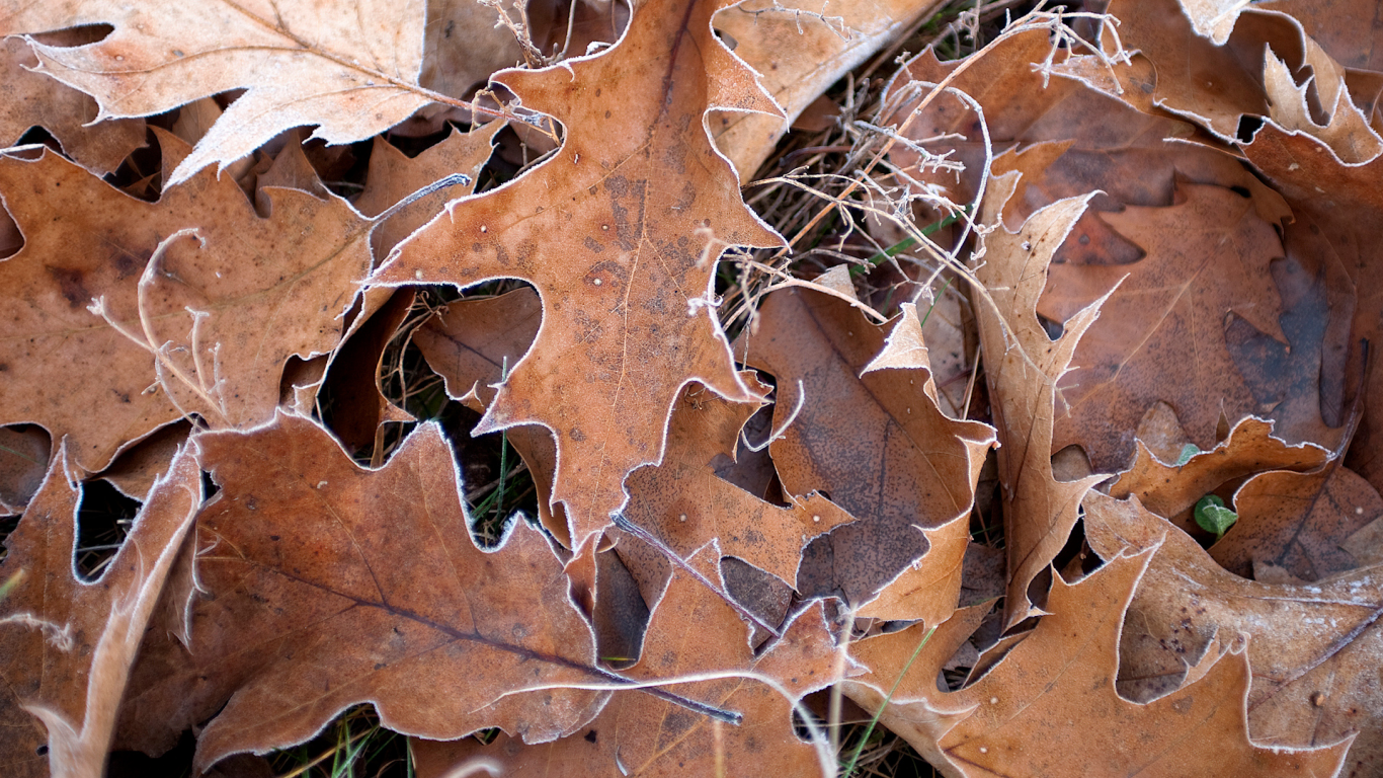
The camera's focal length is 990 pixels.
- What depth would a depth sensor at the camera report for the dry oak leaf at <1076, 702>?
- 212 millimeters
